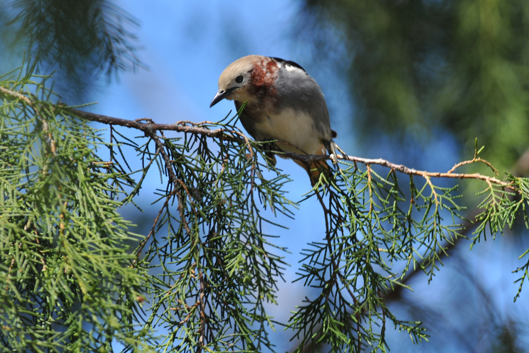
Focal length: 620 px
Query: Determine the physical width of the perched bird at x=280, y=107. (in centimetres)
Result: 6.1 centimetres
